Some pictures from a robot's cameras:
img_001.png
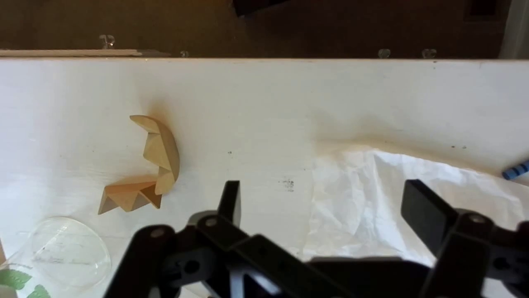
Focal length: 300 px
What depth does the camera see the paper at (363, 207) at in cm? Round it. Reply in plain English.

About 27 cm from the camera.

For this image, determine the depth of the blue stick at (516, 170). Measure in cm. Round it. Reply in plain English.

Approximately 25 cm.

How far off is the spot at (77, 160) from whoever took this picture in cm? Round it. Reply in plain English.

30 cm from the camera.

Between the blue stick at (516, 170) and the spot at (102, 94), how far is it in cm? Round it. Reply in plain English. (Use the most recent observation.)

My estimate is 36 cm.

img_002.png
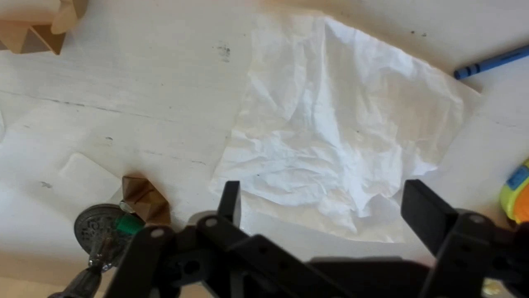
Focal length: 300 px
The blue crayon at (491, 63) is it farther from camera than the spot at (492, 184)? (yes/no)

No.

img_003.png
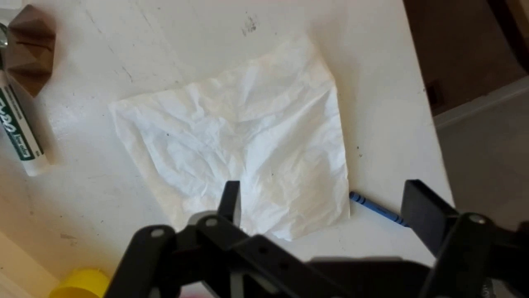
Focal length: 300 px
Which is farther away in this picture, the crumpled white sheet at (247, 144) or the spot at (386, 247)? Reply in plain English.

the spot at (386, 247)

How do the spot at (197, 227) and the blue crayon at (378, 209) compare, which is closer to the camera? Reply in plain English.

The spot at (197, 227) is nearer the lens.

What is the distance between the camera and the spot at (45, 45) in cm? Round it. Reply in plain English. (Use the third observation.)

I'd say 23 cm.

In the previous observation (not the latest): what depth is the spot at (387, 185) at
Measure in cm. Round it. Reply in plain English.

Estimated at 27 cm.

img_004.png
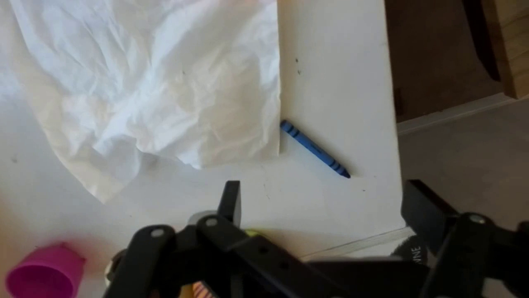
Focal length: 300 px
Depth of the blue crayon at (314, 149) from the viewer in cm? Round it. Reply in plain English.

I'd say 26 cm.

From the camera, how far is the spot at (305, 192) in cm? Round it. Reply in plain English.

It's 29 cm away.

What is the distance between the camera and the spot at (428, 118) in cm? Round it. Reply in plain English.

About 143 cm.

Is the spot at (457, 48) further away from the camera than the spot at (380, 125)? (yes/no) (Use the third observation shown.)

Yes.

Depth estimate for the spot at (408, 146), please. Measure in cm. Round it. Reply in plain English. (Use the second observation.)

I'd say 25 cm.

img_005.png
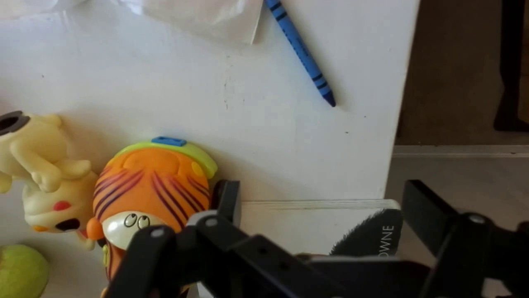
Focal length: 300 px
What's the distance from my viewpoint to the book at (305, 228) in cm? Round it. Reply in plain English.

27 cm.

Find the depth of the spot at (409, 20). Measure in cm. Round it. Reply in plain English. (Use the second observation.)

Maybe 22 cm.

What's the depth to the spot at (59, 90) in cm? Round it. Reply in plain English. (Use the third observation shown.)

The depth is 25 cm.

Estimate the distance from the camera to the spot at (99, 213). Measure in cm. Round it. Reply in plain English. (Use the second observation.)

The spot at (99, 213) sits about 32 cm away.

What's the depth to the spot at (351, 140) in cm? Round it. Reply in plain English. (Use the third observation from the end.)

28 cm from the camera.

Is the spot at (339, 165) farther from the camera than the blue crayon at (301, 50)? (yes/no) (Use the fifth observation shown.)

Yes.

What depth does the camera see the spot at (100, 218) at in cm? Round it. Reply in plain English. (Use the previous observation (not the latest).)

Somewhere near 29 cm.

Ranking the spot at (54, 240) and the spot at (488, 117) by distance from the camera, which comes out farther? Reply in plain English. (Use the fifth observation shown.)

The spot at (488, 117) is the more distant one.

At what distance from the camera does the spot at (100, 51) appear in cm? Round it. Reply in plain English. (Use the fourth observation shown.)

Close to 22 cm.

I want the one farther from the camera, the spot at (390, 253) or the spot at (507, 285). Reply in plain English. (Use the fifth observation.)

The spot at (390, 253) is more distant.

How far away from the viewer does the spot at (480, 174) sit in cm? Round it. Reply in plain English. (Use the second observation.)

Roughly 29 cm.

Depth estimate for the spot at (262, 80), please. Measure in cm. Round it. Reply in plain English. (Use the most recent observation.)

The depth is 21 cm.

